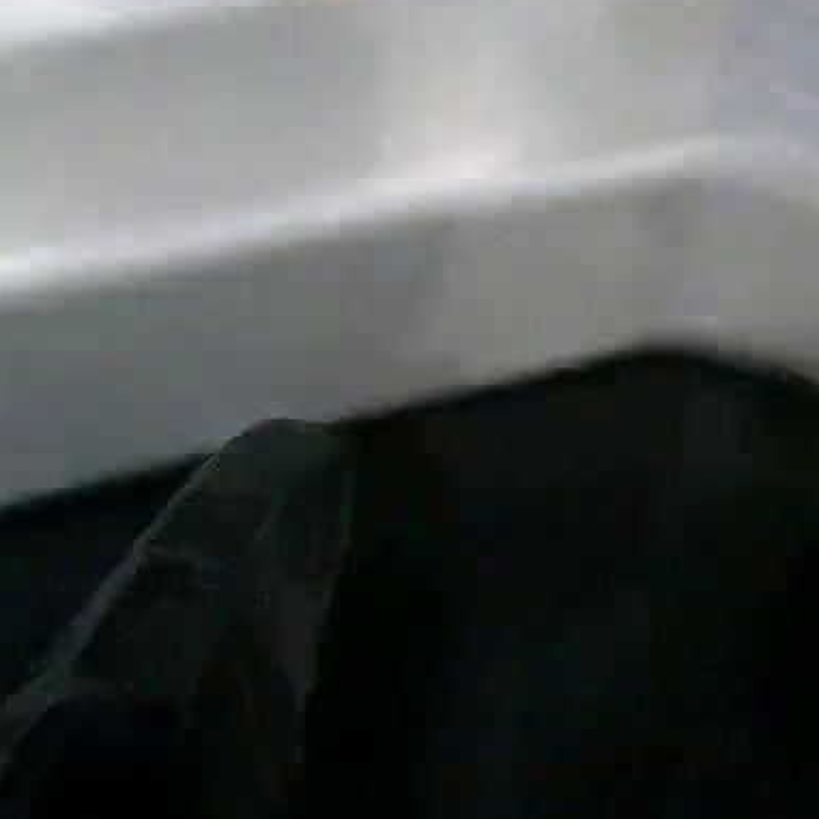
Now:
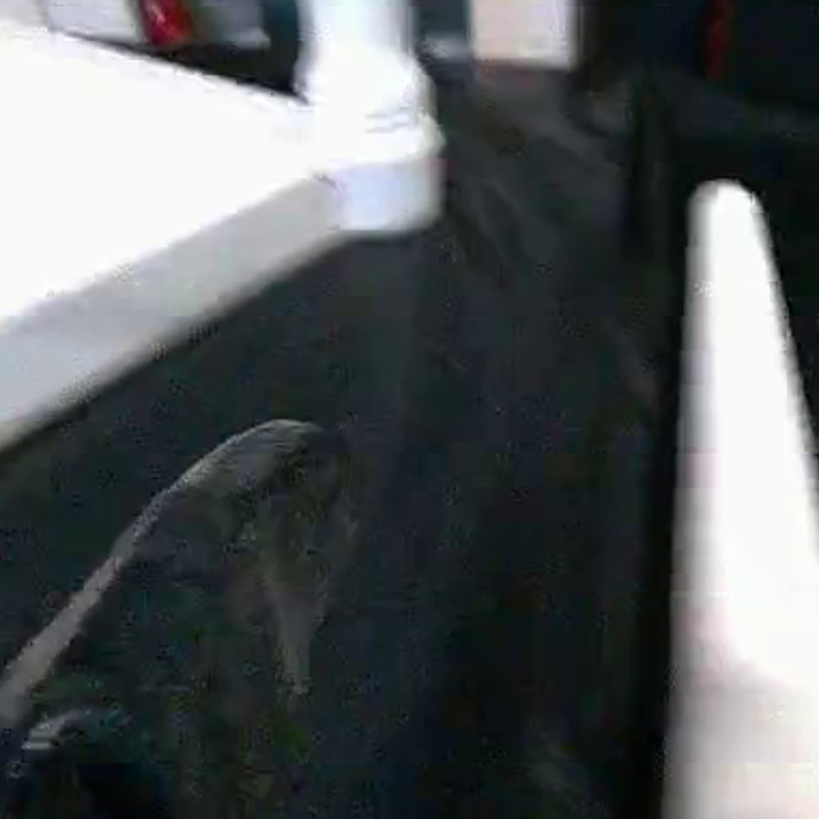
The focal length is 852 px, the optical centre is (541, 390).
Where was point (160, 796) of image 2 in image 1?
on the gripper
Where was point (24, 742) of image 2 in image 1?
on the gripper
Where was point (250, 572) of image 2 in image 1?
on the gripper
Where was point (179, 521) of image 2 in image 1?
on the gripper
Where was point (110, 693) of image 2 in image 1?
on the gripper
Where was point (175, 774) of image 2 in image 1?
on the gripper
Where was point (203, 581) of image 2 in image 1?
on the gripper
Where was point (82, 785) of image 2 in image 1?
on the gripper
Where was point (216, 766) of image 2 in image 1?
on the gripper
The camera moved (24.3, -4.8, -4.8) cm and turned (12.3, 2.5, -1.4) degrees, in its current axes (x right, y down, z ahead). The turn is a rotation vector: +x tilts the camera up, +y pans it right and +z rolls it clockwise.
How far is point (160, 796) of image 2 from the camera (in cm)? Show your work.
Match in image 1: it moves with the camera, so can't triangulate
Depth ≈ 6.3 cm
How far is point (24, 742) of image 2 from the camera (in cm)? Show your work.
Match in image 1: it moves with the camera, so can't triangulate
Depth ≈ 5.5 cm
